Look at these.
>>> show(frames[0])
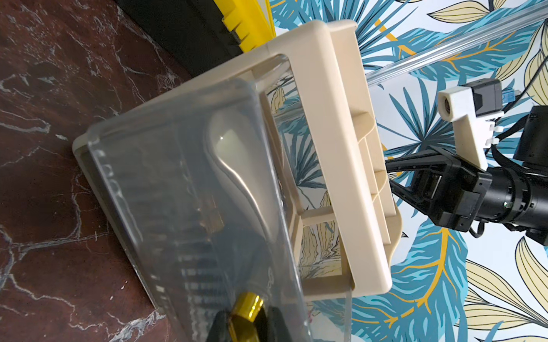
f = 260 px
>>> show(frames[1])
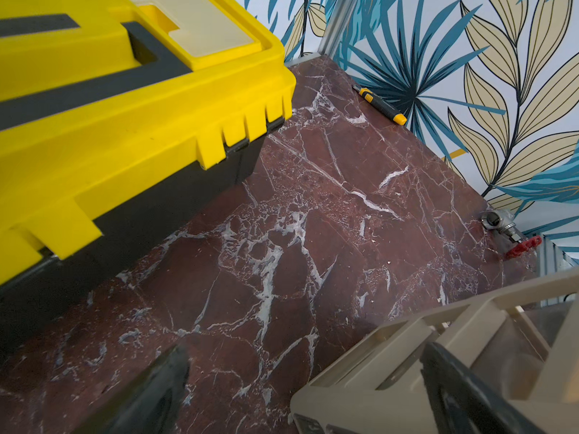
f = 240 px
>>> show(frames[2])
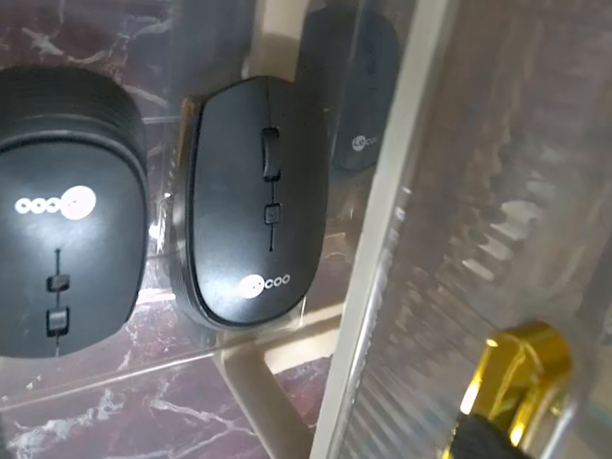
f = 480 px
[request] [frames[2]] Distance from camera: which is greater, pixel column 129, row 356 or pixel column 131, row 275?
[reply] Pixel column 129, row 356
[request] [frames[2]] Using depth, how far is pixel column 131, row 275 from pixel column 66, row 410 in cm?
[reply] About 19.6 cm
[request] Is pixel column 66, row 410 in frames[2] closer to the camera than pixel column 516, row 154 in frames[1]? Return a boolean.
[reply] True
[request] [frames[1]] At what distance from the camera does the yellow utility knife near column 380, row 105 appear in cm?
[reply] About 59.2 cm
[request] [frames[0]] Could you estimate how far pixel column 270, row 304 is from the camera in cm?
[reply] About 12.3 cm
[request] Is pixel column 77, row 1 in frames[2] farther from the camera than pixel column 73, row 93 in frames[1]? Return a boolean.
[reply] True
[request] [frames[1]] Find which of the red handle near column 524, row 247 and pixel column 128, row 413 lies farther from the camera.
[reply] The red handle near column 524, row 247
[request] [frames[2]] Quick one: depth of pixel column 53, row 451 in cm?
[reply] About 32.0 cm
